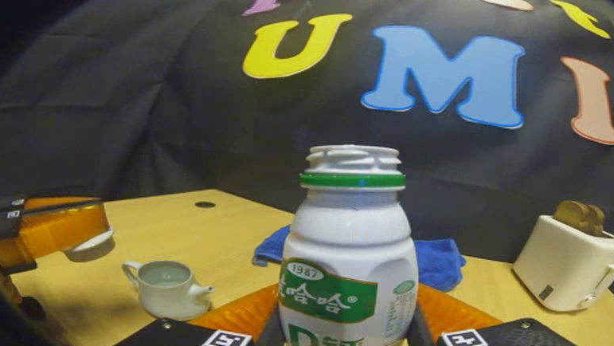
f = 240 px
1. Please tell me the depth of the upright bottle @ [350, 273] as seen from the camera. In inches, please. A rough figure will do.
about 3in
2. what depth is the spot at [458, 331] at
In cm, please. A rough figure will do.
about 6cm
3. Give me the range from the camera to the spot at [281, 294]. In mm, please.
about 91mm
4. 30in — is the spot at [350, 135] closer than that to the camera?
yep
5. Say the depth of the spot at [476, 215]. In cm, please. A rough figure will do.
about 41cm
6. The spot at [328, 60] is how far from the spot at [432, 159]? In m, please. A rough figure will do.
about 0.37m
